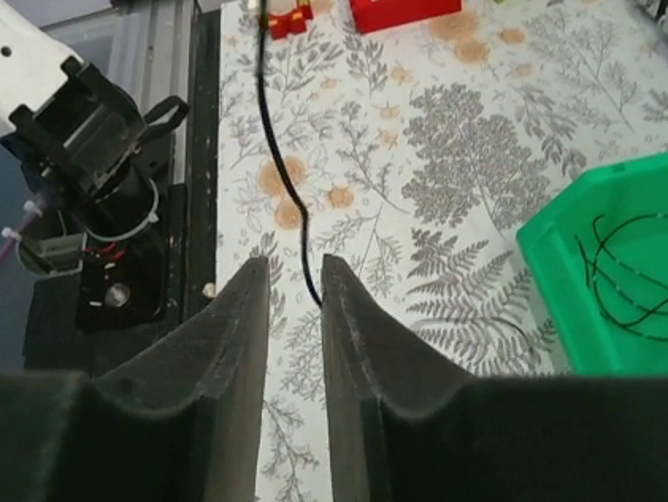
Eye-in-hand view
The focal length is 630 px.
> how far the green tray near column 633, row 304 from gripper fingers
0.313 metres.
